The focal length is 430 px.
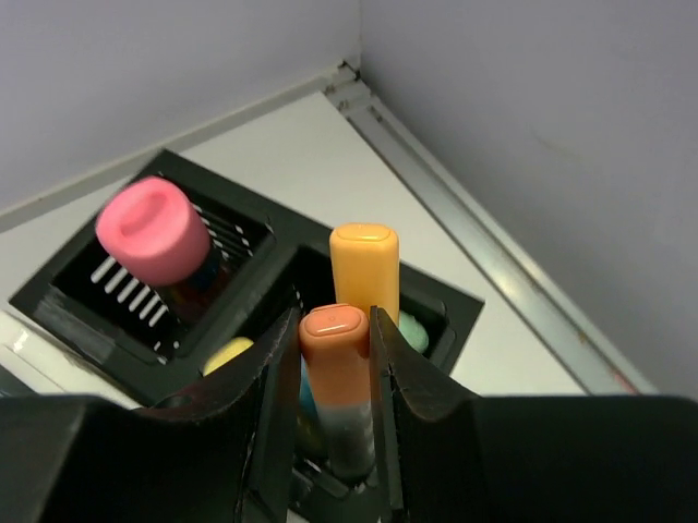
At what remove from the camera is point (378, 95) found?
18.96 inches

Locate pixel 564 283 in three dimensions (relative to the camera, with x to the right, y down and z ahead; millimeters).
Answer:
(170, 15, 343)

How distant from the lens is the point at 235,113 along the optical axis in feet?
1.450

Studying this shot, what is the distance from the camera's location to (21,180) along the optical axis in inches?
15.11

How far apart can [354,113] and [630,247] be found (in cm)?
28.4

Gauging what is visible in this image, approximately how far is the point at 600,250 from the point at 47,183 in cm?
47.7

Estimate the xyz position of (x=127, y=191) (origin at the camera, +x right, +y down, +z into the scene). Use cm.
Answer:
(-9.9, -3.2, 18.9)

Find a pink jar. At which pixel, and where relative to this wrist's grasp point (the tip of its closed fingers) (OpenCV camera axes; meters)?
(152, 229), offset (-0.081, -0.034, 0.036)

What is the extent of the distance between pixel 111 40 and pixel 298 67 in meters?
0.181

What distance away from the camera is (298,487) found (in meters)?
0.151

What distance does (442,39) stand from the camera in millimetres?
350

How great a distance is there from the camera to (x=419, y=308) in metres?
0.184

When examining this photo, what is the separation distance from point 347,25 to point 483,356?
14.26 inches

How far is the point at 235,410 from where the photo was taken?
0.223 feet

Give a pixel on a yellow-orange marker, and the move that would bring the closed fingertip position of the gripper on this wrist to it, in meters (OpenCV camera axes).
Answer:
(365, 267), offset (0.010, -0.018, -0.007)

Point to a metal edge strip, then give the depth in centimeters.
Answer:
[479, 251], 35.3 centimeters

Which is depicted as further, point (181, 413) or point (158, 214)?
point (158, 214)

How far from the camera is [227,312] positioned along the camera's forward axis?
18.5cm

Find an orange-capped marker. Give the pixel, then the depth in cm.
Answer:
(337,381), 14.7 cm

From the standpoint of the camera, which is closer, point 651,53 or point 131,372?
point 131,372

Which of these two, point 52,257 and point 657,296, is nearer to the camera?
point 52,257
